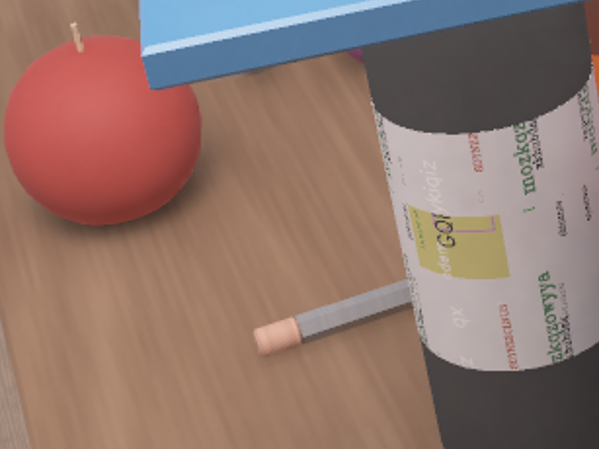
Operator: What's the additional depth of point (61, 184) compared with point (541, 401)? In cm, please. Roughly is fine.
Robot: approx. 16 cm
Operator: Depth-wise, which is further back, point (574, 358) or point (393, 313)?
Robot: point (393, 313)
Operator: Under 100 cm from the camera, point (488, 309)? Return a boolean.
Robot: true
